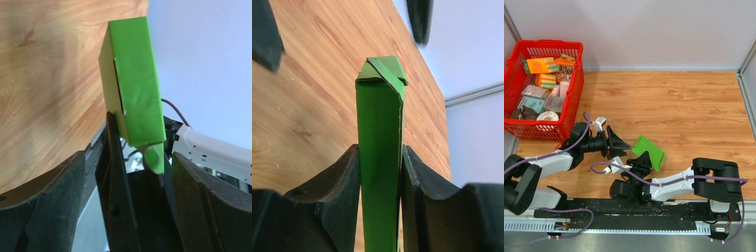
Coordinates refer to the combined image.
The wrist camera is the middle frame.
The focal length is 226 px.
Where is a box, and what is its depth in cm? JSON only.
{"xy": [379, 110], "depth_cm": 11.0}
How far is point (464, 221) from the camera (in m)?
0.039
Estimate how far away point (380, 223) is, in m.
0.129
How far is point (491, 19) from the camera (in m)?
0.637
